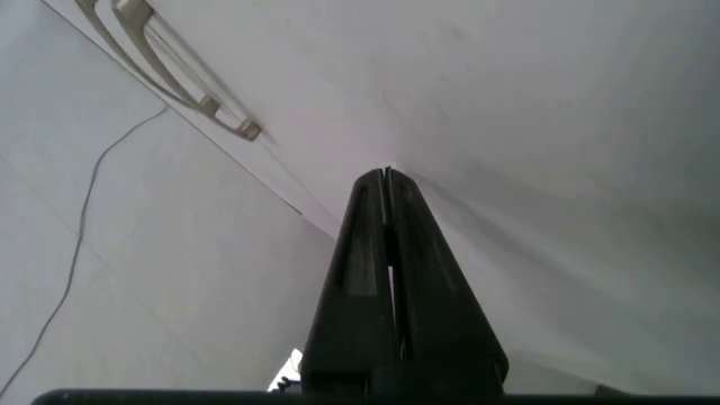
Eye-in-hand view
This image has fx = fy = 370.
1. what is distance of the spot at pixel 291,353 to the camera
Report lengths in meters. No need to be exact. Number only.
0.73
